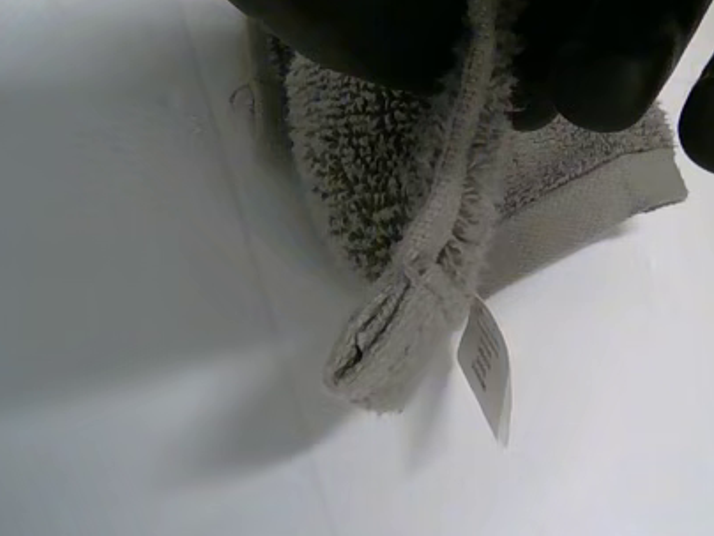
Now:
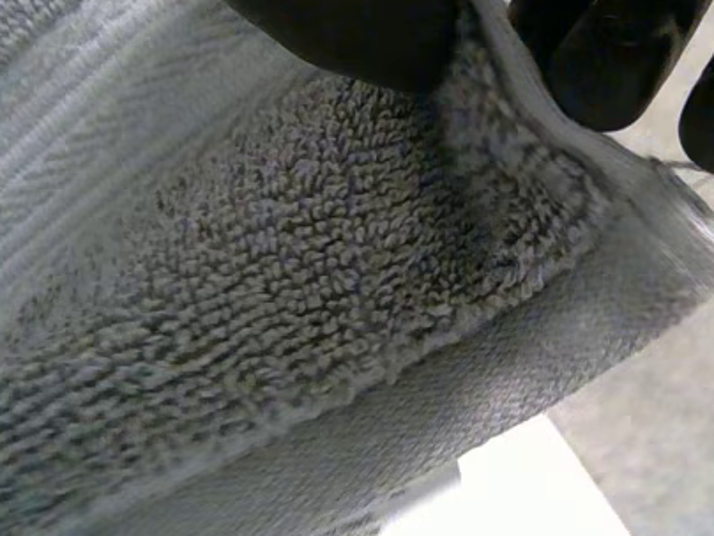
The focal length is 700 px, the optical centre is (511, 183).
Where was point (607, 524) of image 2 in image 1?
out of view
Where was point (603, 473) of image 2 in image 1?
out of view
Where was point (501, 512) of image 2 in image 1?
out of view
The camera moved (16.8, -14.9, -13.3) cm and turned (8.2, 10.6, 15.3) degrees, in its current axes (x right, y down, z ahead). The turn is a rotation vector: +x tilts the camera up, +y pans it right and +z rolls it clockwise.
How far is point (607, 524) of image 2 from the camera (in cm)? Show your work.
Match in image 1: out of view, so can't triangulate
Depth by eye ≈ 71.2 cm
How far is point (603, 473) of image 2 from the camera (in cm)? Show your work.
Match in image 1: out of view, so can't triangulate
Depth by eye ≈ 73.7 cm
